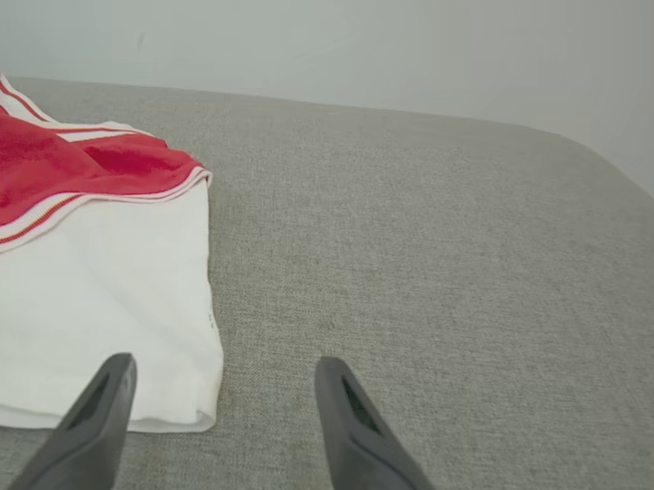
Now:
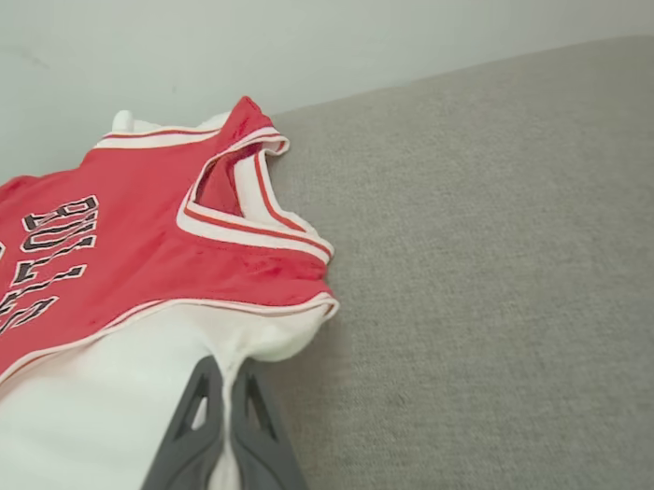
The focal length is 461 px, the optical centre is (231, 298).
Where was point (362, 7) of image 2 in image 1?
[332, 35]
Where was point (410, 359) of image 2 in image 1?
[344, 296]
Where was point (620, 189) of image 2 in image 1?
[524, 217]
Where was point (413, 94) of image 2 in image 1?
[367, 110]
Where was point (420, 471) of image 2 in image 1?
hidden
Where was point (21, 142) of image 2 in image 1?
out of view
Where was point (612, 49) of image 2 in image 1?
[525, 129]
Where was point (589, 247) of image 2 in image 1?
[497, 249]
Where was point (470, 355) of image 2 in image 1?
[396, 302]
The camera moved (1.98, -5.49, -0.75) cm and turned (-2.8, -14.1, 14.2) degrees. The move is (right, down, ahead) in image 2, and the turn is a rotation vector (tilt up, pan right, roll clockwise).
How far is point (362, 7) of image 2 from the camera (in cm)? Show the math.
Match in image 1: (332, 35)
Lens distortion: small
Without the rotation = (332, 35) rotated by (2.8, 14.1, -14.2) degrees = (383, -50)
Shift in y = -50 - 7 = -57 px
Pixels from centre = -50 - 298 = -348 px
Depth = (focal length · move down - pixels from centre · move ahead) / shift = (461 · (-5.49) - (-348) · (-0.75)) / (-57) = (-2530.89 - 261) / (-57) = -2791.89 / (-57) = 49.0 cm
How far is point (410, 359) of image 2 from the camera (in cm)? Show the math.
Match in image 1: (344, 296)
Lens distortion: small
Without the rotation = (344, 296) rotated by (2.8, 14.1, -14.2) degrees = (467, 227)
Shift in y = 227 - 359 = -132 px
Pixels from centre = 227 - 298 = -71 px
Depth = (focal length · move down - pixels from centre · move ahead) / shift = (461 · (-5.49) - (-71) · (-0.75)) / (-132) = (-2530.89 - 53.25) / (-132) = -2584.14 / (-132) = 19.6 cm
